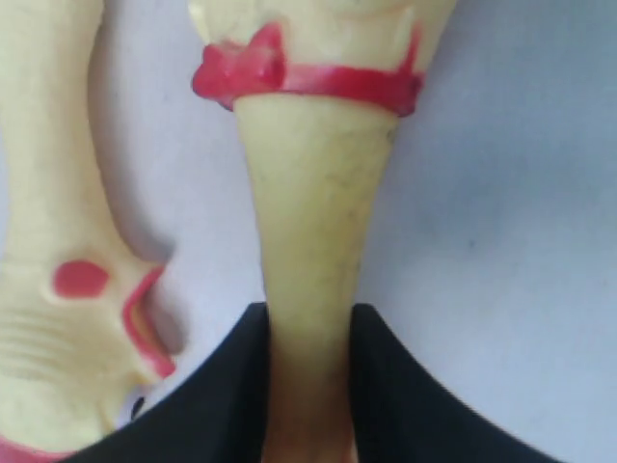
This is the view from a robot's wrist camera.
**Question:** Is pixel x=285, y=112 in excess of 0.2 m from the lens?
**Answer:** No.

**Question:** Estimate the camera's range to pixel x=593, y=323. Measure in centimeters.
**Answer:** Around 14 cm.

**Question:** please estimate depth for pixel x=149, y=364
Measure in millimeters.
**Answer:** Estimated at 147 mm.

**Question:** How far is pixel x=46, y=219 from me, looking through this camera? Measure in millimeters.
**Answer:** Pixel x=46, y=219 sits about 143 mm away.

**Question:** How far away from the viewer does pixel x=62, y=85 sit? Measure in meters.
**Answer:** The camera is 0.15 m from pixel x=62, y=85.

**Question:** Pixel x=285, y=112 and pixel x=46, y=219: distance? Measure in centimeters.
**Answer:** About 10 cm.

